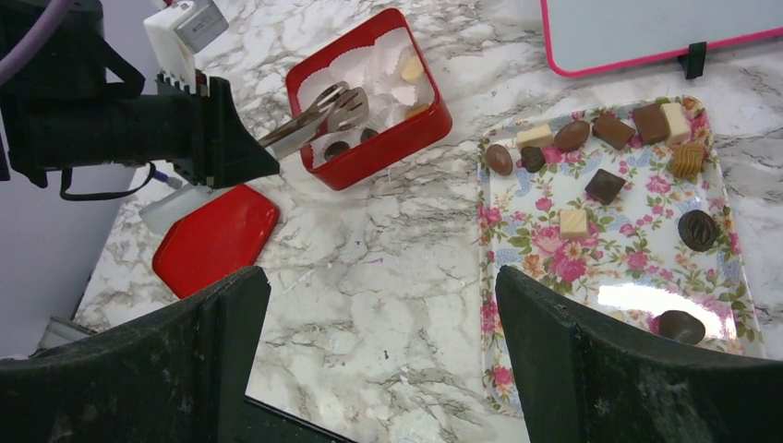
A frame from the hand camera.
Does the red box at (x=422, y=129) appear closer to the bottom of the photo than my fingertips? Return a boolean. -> False.
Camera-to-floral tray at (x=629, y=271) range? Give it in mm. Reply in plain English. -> From the viewpoint of this photo, the floral tray is 360 millimetres away.
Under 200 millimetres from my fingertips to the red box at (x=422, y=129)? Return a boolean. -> false
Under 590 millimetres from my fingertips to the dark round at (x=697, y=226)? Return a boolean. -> true
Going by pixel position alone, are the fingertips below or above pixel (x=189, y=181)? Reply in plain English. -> The fingertips appear below pixel (x=189, y=181) in the photo.
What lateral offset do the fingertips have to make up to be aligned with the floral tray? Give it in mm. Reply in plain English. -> The horizontal offset in the image from the tool tip to the floral tray is 219 millimetres to the right.
